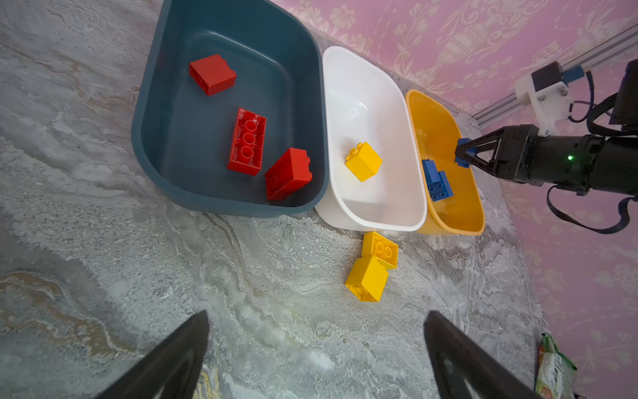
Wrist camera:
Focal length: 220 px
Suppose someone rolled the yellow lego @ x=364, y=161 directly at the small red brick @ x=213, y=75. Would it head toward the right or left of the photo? left
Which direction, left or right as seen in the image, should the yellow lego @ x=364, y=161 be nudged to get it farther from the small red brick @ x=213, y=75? right
